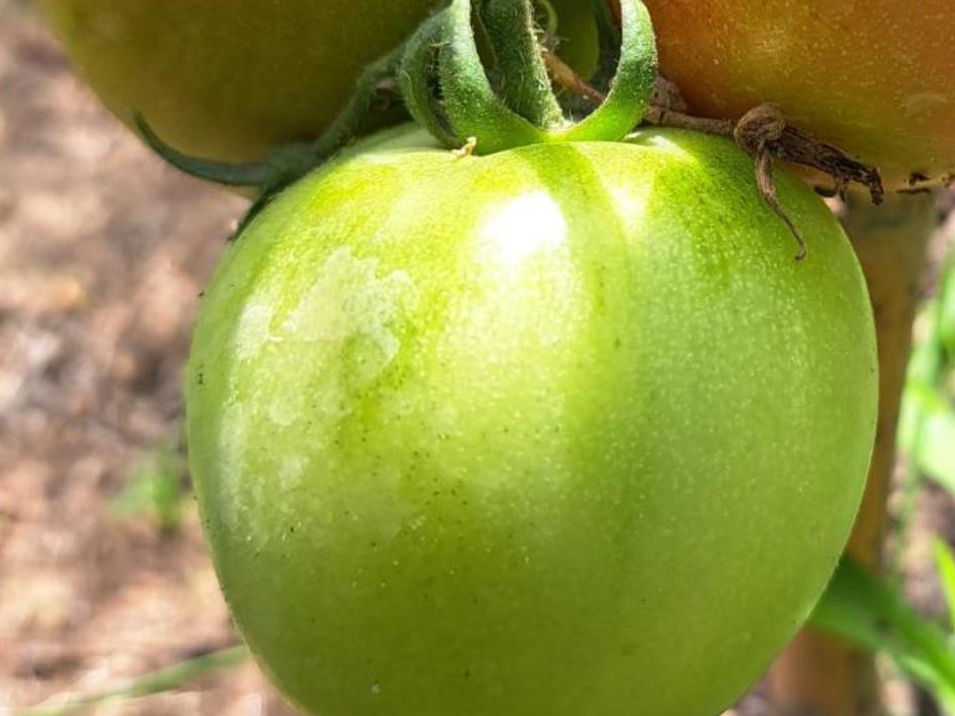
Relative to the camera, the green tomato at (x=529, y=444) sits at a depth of 20.7 cm.
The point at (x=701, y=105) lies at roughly 23.3 cm from the camera.
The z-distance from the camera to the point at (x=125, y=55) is 25.0 cm.
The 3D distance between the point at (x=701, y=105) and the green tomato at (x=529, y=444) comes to 4.4 cm.
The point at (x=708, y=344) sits 21.6 cm from the camera.
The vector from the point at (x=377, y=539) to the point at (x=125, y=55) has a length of 7.1 cm.
